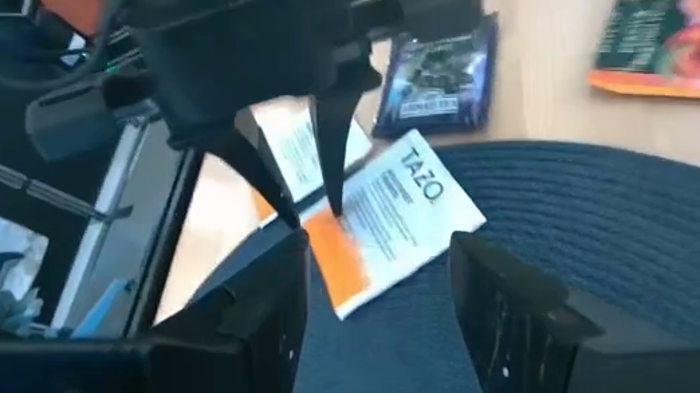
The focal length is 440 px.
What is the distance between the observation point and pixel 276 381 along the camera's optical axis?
0.248 feet

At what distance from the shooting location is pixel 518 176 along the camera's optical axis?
19.9 centimetres

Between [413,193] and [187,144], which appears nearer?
[187,144]

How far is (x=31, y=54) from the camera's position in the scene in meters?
0.47

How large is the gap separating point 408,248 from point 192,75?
0.411 ft

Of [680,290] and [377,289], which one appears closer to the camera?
[680,290]

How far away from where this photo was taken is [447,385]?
17.5 cm

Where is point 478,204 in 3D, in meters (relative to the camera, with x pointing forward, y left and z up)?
(0.204, -0.059, -0.004)

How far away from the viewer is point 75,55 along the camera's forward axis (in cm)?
49.0

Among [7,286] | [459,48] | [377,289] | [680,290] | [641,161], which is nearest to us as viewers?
[680,290]

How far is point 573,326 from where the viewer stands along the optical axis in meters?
0.07

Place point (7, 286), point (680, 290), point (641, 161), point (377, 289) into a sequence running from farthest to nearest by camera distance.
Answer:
point (7, 286) → point (377, 289) → point (641, 161) → point (680, 290)

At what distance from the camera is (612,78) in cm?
19.5

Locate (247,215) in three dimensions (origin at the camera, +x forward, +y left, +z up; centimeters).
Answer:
(28.7, 6.7, -1.2)

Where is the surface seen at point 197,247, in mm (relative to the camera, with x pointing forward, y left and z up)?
(299, 104, -35)

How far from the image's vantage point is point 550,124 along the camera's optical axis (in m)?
0.20

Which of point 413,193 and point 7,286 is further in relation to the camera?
point 7,286

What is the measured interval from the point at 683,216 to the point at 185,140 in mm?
191

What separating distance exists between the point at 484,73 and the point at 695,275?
0.13 m

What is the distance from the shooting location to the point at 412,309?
0.647 ft

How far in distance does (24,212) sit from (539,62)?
2.09m

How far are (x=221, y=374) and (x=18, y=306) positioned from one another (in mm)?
1476
